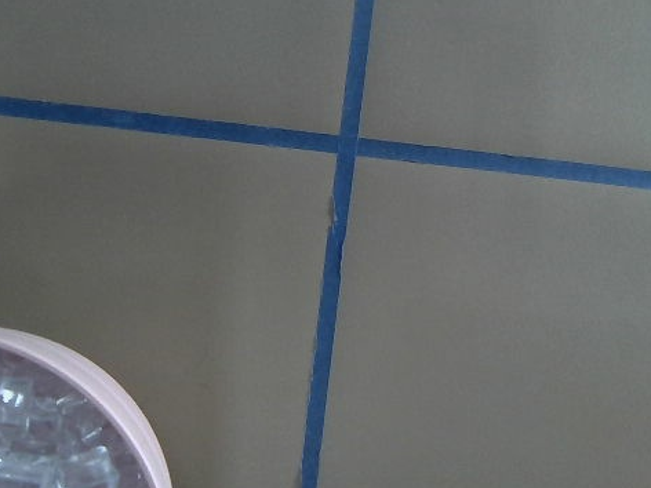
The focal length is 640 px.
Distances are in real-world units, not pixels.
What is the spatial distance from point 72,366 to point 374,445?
0.17 m

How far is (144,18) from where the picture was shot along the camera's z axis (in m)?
0.34

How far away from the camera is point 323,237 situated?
13.80 inches

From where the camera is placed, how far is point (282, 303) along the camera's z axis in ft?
1.16

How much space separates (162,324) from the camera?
1.159 feet

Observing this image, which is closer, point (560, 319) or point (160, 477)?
point (160, 477)

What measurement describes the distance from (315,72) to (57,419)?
21.2 centimetres

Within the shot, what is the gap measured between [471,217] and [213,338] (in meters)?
0.16

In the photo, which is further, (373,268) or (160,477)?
(373,268)

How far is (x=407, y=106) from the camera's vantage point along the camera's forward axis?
0.34 m

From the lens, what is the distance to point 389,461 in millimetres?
361

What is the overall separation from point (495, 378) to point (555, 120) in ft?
0.48

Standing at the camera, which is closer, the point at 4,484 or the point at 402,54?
the point at 4,484

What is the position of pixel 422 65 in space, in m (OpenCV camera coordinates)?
(0.053, -0.098, 0.343)

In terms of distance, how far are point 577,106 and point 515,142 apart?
1.57 inches

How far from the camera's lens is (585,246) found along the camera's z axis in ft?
1.16

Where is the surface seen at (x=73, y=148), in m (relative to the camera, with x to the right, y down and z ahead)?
(-0.135, -0.052, 0.345)

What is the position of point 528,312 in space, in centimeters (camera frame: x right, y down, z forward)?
(11.4, 3.8, 35.5)

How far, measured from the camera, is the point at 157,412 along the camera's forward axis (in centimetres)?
35.7

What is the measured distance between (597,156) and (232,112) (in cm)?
20.4

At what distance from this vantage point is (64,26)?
1.115 feet
